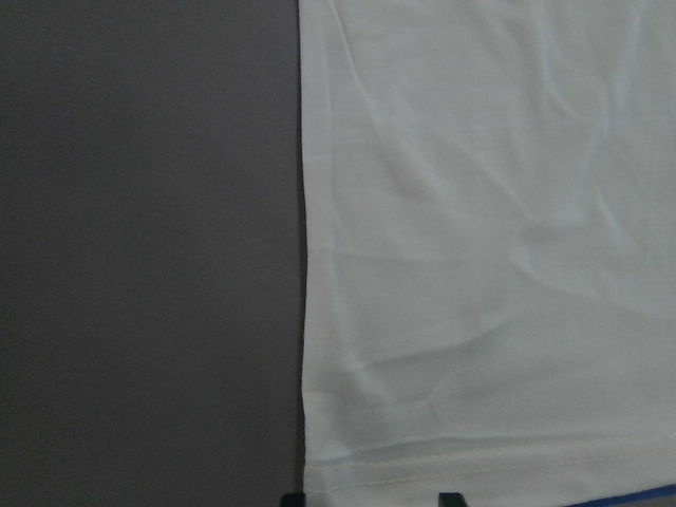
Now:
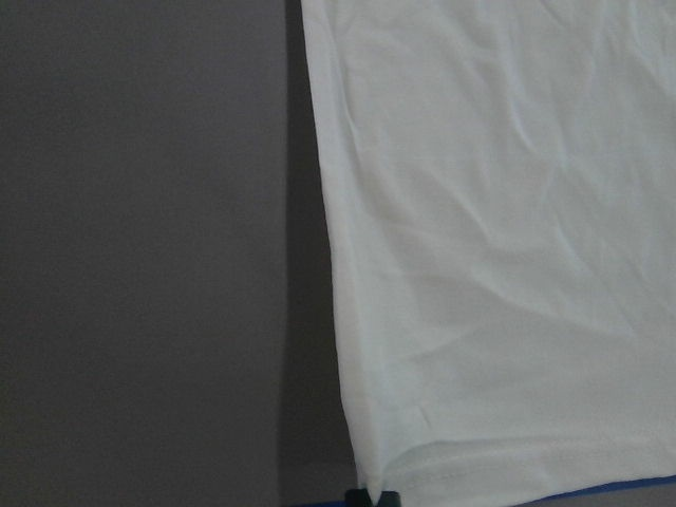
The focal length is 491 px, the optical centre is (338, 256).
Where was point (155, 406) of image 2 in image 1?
[199, 450]
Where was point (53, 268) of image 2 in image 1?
[63, 278]
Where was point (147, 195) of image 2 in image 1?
[176, 179]
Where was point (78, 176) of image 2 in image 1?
[89, 159]
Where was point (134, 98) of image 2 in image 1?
[154, 56]
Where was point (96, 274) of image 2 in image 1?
[117, 283]
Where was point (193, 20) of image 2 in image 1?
out of view
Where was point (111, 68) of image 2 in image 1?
[123, 19]
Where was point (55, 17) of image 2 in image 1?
out of view
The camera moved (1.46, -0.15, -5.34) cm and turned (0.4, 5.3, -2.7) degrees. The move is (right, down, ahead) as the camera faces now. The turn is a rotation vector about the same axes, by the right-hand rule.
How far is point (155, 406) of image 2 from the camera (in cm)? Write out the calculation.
In image 1: (199, 450)
Lens distortion: small
Without the rotation = (199, 450) rotated by (-0.4, -5.3, 2.7) degrees = (138, 452)
Shift in y = 452 - 406 = 46 px
Pixels from centre = 452 - 256 = 196 px
Depth = (focal length · move down - pixels from centre · move ahead) / shift = (491 · (-0.15) - 196 · (-5.34)) / 46 = (-73.65 - (-1046.64)) / 46 = 972.99 / 46 = 21.2 cm
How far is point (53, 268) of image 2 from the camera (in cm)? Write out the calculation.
In image 1: (63, 278)
Lens distortion: small
Without the rotation = (63, 278) rotated by (-0.4, -5.3, 2.7) degrees = (-1, 268)
Shift in x = -1 - 53 = -54 px
Pixels from centre = -1 - 338 = -339 px
Depth = (focal length · move right - pixels from centre · move ahead) / shift = (491 · 1.46 - (-339) · (-5.34)) / (-54) = (716.86 - 1810.26) / (-54) = -1093.4 / (-54) = 20.2 cm
